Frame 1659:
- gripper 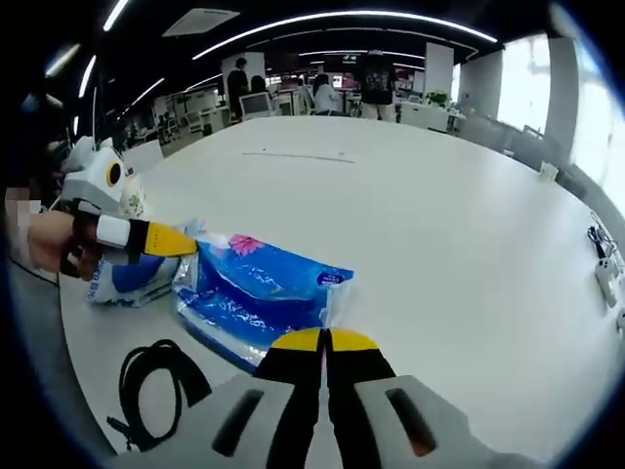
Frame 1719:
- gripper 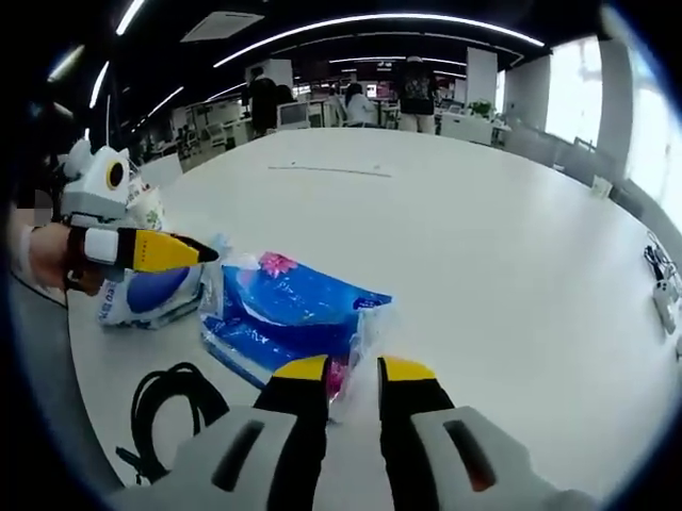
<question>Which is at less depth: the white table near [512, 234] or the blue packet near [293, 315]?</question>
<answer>The blue packet.</answer>
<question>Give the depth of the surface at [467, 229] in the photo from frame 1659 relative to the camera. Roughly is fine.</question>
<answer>About 23 centimeters.</answer>
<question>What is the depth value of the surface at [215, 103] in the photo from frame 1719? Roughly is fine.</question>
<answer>About 366 centimeters.</answer>
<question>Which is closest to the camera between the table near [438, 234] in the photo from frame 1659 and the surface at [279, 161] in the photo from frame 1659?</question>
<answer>The table near [438, 234] in the photo from frame 1659.</answer>
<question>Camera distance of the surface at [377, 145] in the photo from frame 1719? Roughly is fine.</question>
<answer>About 59 centimeters.</answer>
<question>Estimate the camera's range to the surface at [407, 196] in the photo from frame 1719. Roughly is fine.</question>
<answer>About 33 centimeters.</answer>
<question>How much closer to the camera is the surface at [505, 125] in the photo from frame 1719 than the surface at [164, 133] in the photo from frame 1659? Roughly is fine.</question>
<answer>145 centimeters.</answer>
